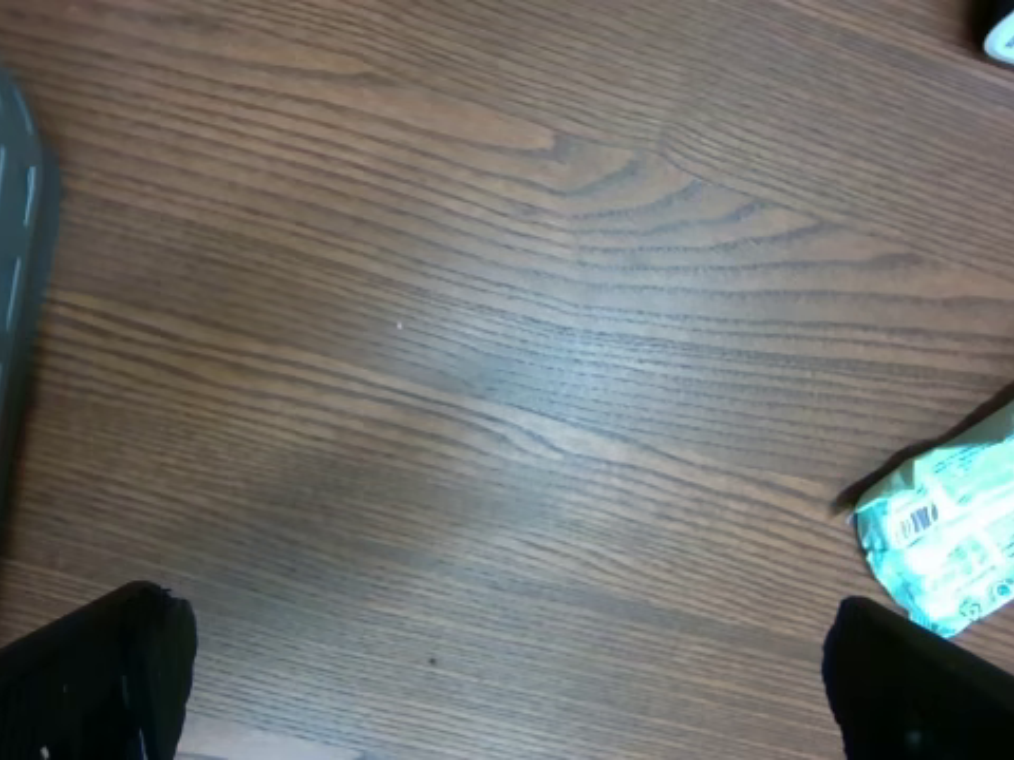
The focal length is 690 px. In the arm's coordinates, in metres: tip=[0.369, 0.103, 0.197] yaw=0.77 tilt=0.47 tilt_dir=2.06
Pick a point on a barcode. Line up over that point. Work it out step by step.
Barcode: at (917, 520)
Where the gripper would land: (433, 458)
Offset right in the image ~ 0.227 m
Offset up in the image ~ -0.030 m
Image right, in the arm's axes = (cos(yaw), sin(yaw)) = (cos(0.77), sin(0.77)) = (0.718, 0.696)
Image up, in the arm's axes = (-sin(yaw), cos(yaw)) = (-0.696, 0.718)
Move = offset right * image right + offset up * image up = 0.227 * (0.718, 0.696) + (-0.030) * (-0.696, 0.718) = (0.184, 0.136) m
Target = tip + move = (0.369, 0.103) + (0.184, 0.136) = (0.553, 0.239) m
Length of the move = sqrt(0.184**2 + 0.136**2) = 0.229 m
Lined up to begin with (within 0.02 m)? 0.229 >= 0.02, so no
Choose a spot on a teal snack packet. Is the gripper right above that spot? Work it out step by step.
Teal snack packet: at (993, 507)
Where the gripper would land: (433, 458)
Offset right in the image ~ 0.262 m
Offset up in the image ~ -0.023 m
Image right, in the arm's axes = (cos(yaw), sin(yaw)) = (cos(0.77), sin(0.77)) = (0.718, 0.696)
Image up, in the arm's axes = (-sin(yaw), cos(yaw)) = (-0.696, 0.718)
Move = offset right * image right + offset up * image up = 0.262 * (0.718, 0.696) + (-0.023) * (-0.696, 0.718) = (0.204, 0.166) m
Target = tip + move = (0.369, 0.103) + (0.204, 0.166) = (0.573, 0.269) m
Length of the move = sqrt(0.204**2 + 0.166**2) = 0.263 m
Lined up (within 0.02 m)? 0.263 >= 0.02, so no
